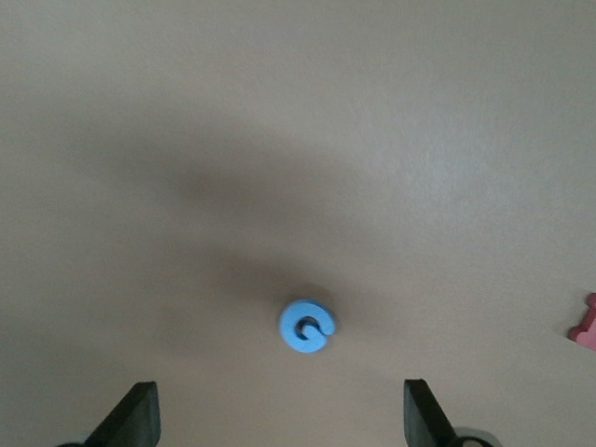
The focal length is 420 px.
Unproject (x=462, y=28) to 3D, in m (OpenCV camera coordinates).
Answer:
(0.092, -0.109, 0.231)

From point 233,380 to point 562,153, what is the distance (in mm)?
245

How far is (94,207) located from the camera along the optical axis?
267mm

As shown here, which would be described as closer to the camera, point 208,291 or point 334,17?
point 334,17

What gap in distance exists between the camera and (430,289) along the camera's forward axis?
0.830 ft

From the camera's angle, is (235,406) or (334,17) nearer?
(334,17)

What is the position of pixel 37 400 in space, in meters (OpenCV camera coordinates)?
(-0.181, 0.123, 0.289)

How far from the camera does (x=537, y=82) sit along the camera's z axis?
23.1 centimetres

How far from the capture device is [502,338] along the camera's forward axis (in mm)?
253

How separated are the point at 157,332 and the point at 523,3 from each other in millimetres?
293

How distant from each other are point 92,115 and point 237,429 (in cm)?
22.3

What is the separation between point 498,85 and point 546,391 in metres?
0.191

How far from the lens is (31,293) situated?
279 millimetres

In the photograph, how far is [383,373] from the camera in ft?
0.863

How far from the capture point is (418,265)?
25.2 centimetres

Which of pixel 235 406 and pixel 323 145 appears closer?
pixel 323 145

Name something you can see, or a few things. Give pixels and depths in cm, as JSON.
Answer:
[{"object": "blue letter", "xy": [306, 325], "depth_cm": 25.4}]

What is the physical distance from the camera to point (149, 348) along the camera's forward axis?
27.6 cm
